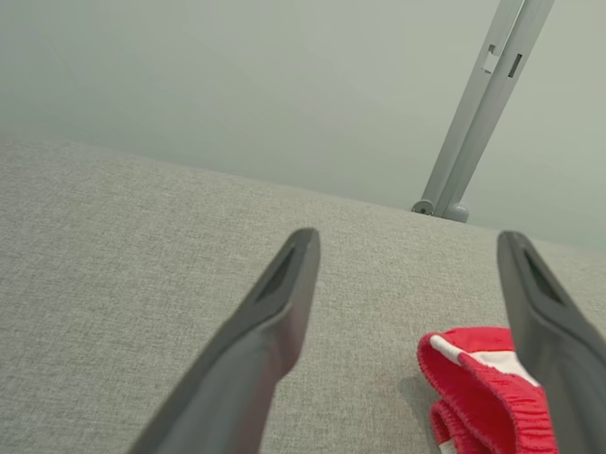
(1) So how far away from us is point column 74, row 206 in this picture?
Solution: 0.313 metres
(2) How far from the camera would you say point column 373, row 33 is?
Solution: 0.589 metres
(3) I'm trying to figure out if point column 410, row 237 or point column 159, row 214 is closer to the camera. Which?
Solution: point column 159, row 214
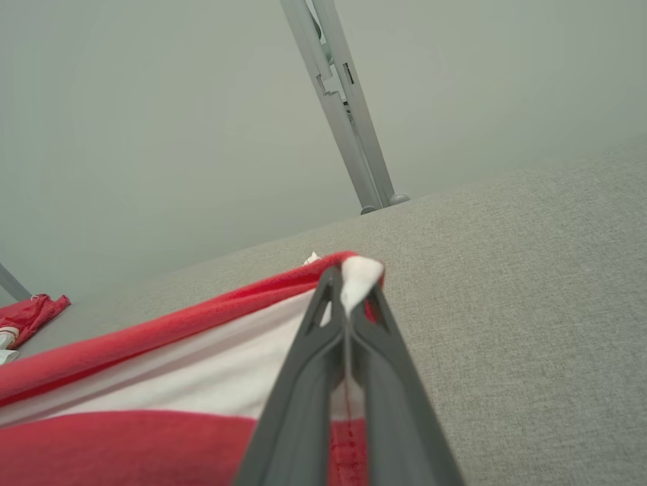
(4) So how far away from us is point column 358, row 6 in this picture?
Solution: 0.596 metres
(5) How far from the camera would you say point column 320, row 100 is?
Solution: 0.678 metres
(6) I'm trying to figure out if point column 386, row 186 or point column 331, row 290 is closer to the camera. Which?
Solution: point column 331, row 290
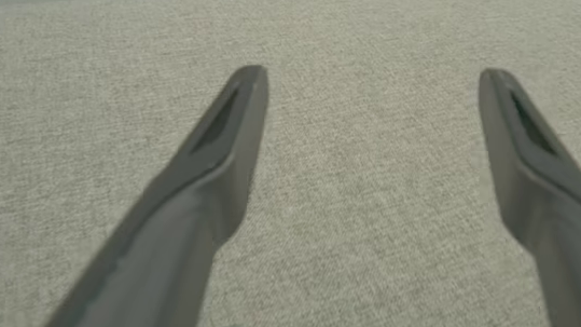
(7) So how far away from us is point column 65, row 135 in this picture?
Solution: 0.208 metres
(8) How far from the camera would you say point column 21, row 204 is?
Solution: 0.184 metres
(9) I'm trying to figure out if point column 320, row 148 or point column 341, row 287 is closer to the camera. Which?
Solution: point column 341, row 287
